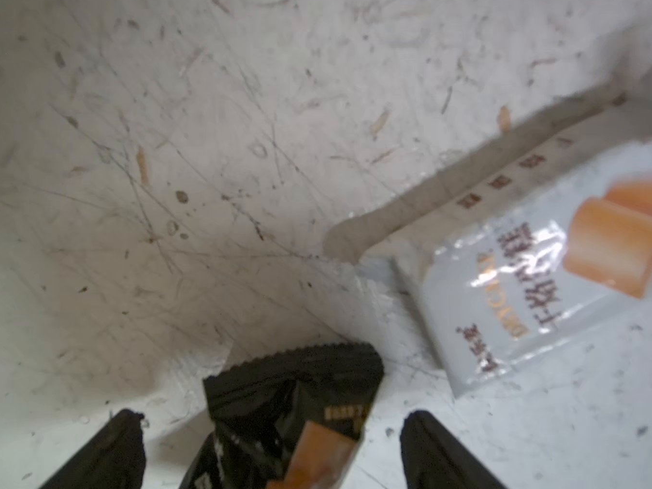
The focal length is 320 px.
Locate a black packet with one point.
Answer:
(290, 406)

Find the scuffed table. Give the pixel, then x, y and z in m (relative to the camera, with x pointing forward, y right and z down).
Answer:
(63,154), at (0.074, -0.068, -0.022)

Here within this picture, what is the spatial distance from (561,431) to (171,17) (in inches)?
6.57

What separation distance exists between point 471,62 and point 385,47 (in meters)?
0.020

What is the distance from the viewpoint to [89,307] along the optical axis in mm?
88

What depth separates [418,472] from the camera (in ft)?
0.299

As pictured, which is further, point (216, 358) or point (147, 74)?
point (216, 358)

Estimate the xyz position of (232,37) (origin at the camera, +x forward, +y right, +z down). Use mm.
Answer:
(72, -22, -45)

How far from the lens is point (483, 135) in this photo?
8.8 centimetres

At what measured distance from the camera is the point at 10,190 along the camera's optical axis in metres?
0.074

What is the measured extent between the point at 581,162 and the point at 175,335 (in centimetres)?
11.3

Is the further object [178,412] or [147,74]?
[178,412]

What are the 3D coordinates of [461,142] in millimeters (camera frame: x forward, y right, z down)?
(88, 33, -24)

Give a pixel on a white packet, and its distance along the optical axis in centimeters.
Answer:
(566,266), 9.0 centimeters

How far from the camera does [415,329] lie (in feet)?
0.347

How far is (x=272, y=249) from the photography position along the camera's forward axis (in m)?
0.090

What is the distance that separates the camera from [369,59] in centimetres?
7.8

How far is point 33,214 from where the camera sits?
0.253 ft

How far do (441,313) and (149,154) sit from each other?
0.279ft
